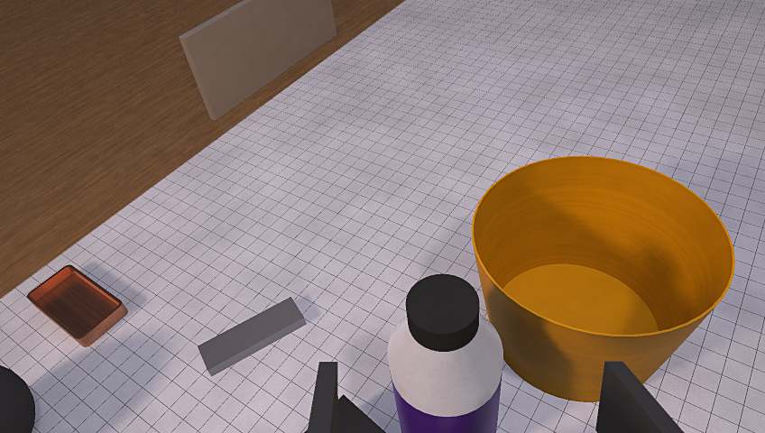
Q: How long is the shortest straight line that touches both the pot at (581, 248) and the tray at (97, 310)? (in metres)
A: 0.25m
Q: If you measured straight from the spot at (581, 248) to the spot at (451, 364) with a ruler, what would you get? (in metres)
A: 0.18m
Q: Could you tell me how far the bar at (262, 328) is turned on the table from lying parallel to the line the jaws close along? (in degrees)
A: 31 degrees
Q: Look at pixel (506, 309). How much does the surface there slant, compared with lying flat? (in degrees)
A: 82 degrees
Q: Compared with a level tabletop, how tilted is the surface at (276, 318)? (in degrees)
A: 0 degrees
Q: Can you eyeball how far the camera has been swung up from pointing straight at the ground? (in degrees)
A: 46 degrees
